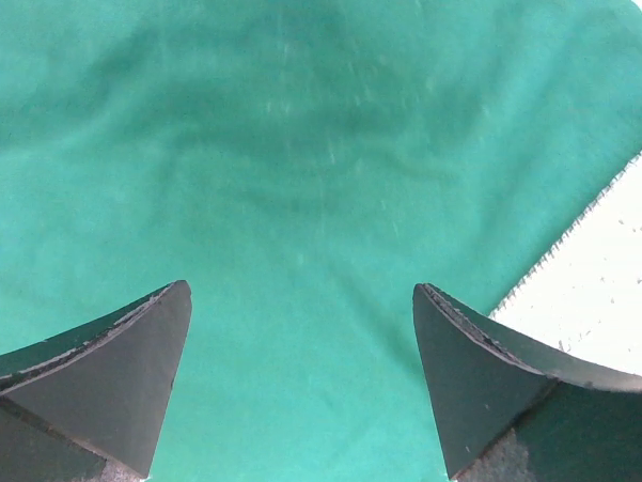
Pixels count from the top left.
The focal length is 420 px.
<question>How far back from the lens is the white tabletop at column 608, row 269? Use inches. Round it.</question>
<answer>The depth is 11 inches.</answer>
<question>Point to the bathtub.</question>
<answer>I don't see any bathtub in this image.</answer>
<question>Guess how far the surface at column 78, row 391 is from the lens. Use inches. Round it.</question>
<answer>3 inches from the camera.</answer>
